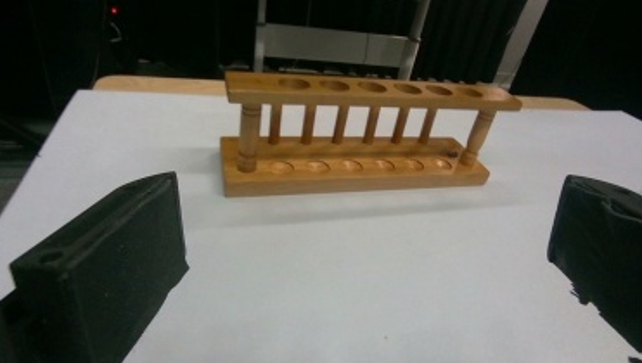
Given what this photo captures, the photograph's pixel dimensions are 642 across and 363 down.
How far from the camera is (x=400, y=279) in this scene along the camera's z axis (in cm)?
24.0

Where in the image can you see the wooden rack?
(357, 135)

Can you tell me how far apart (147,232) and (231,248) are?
173 millimetres

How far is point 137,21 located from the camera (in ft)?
5.868

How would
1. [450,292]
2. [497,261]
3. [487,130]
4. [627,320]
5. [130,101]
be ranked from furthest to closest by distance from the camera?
1. [130,101]
2. [487,130]
3. [497,261]
4. [450,292]
5. [627,320]

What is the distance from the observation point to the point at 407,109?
34.0 cm

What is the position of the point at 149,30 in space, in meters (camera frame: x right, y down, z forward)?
(-0.809, -0.717, 1.765)

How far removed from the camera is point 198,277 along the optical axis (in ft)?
0.711

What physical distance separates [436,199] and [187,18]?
1.585 metres

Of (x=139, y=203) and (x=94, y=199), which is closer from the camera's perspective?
(x=139, y=203)

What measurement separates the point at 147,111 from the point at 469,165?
31.5cm

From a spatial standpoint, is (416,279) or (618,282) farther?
(416,279)

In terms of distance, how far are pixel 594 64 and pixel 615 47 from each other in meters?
0.088

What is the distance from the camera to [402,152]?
348 mm

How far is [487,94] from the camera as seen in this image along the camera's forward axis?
31.1 centimetres

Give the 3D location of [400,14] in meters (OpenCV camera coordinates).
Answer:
(0.454, -0.952, 2.098)

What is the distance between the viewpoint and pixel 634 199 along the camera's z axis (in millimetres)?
72

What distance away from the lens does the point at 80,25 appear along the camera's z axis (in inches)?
45.61
